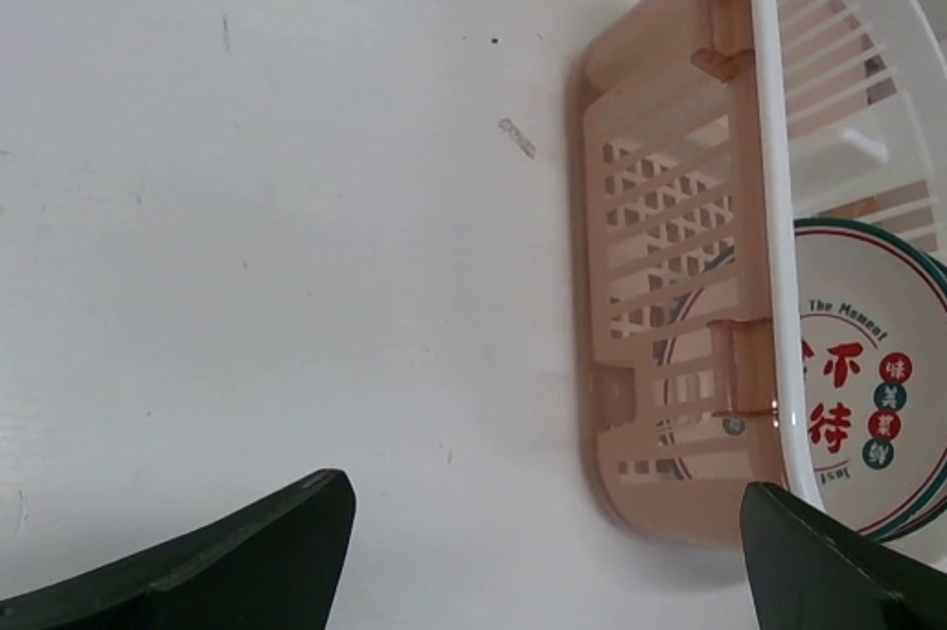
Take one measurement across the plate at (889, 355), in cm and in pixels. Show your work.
Physical size ~ 16.1 cm
Opposite edges: (881, 229), (899, 523)
Size in the image = sqrt((899 - 881)**2 + (523 - 229)**2) = 295 px
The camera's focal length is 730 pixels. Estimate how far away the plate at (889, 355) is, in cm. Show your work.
Depth = focal length * physical size / size in the image = 730 * 16.1 / 295 = 39.8 cm
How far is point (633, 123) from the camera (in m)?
0.43
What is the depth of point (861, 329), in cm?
41.9
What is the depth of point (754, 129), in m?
0.34
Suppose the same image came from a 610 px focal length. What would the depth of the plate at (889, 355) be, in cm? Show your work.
Depth = focal length * physical size / size in the image = 610 * 16.1 / 295 = 33.3 cm
